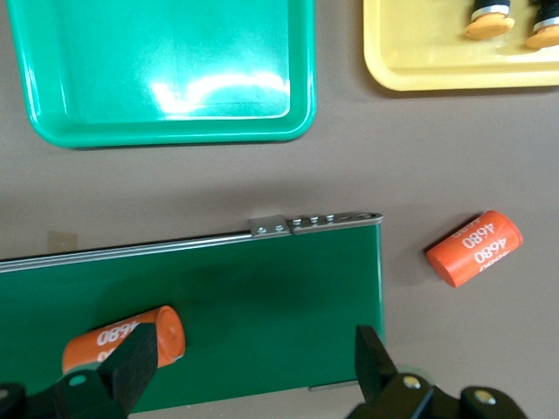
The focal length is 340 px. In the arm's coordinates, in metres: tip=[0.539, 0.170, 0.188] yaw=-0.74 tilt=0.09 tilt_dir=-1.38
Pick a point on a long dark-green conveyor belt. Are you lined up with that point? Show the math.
Long dark-green conveyor belt: pixel (263, 278)
Going straight down, the gripper lands at: (257, 257)
Error right in the picture: about 0.005 m
Error up in the picture: about -0.020 m
Picture right, in the arm's axes = (cos(yaw), sin(yaw)) = (cos(-0.74), sin(-0.74)) = (0.738, -0.674)
Picture up, in the arm's axes = (-sin(yaw), cos(yaw)) = (0.674, 0.738)
Move = error right * picture right + error up * picture up = 0.005 * (0.738, -0.674) + (-0.020) * (0.674, 0.738) = (-0.010, -0.018) m
New position = tip + move = (0.539, 0.170) + (-0.010, -0.018) = (0.529, 0.152) m
Distance to move = sqrt((-0.010)^2 + (-0.018)^2) = 0.021 m
Lined up (within 0.02 m)? 0.021 >= 0.02, so no
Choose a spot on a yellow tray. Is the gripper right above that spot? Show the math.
Yellow tray: pixel (411, 73)
Going straight down, the gripper lands at: (257, 257)
Error right in the picture: about 0.149 m
Error up in the picture: about 0.160 m
Picture right, in the arm's axes = (cos(yaw), sin(yaw)) = (cos(-0.74), sin(-0.74)) = (0.738, -0.674)
Picture up, in the arm's axes = (-sin(yaw), cos(yaw)) = (0.674, 0.738)
Move = error right * picture right + error up * picture up = 0.149 * (0.738, -0.674) + 0.160 * (0.674, 0.738) = (0.218, 0.018) m
New position = tip + move = (0.539, 0.170) + (0.218, 0.018) = (0.757, 0.188) m
Distance to move = sqrt(0.218^2 + 0.018^2) = 0.219 m
Lined up (within 0.02 m)? 0.219 >= 0.02, so no
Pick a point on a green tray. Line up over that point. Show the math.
Green tray: pixel (165, 51)
Going straight down, the gripper lands at: (257, 257)
Error right in the picture: about -0.081 m
Error up in the picture: about 0.181 m
Picture right, in the arm's axes = (cos(yaw), sin(yaw)) = (cos(-0.74), sin(-0.74)) = (0.738, -0.674)
Picture up, in the arm's axes = (-sin(yaw), cos(yaw)) = (0.674, 0.738)
Move = error right * picture right + error up * picture up = -0.081 * (0.738, -0.674) + 0.181 * (0.674, 0.738) = (0.062, 0.188) m
New position = tip + move = (0.539, 0.170) + (0.062, 0.188) = (0.601, 0.358) m
Distance to move = sqrt(0.062^2 + 0.188^2) = 0.198 m
Lined up already (within 0.02 m)? 0.198 >= 0.02, so no
